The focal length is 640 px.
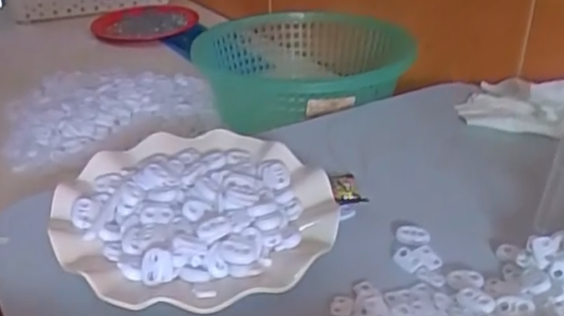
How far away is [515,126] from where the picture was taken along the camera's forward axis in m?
0.551

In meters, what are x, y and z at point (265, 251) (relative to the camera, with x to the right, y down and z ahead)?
(-0.010, 0.057, 0.390)

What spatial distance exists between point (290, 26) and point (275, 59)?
0.049 m

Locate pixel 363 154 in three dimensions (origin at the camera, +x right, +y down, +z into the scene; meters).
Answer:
(0.066, -0.003, 0.523)

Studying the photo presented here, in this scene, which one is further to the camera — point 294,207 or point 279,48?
point 279,48

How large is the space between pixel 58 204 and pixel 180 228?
0.274ft

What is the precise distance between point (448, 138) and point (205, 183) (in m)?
0.230

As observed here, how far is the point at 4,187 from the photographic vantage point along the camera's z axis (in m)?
0.618

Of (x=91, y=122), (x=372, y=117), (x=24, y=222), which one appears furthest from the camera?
(x=91, y=122)

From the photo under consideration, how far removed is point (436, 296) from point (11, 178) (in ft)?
1.438

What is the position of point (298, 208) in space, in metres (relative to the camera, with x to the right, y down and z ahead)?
(0.011, 0.034, 0.430)

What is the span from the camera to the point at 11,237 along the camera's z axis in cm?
41.9

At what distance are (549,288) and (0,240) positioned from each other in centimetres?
34.3

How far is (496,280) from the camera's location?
1.280ft

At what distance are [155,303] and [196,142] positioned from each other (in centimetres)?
17.8

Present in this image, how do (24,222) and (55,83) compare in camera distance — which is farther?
(55,83)

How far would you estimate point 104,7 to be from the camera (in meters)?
1.160

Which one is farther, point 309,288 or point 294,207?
point 294,207

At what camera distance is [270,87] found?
2.201ft

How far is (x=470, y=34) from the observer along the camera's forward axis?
2.971 feet

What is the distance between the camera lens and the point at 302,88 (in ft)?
1.956

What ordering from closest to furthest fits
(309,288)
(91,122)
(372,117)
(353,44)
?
(309,288) → (372,117) → (91,122) → (353,44)

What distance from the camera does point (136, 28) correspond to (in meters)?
1.018
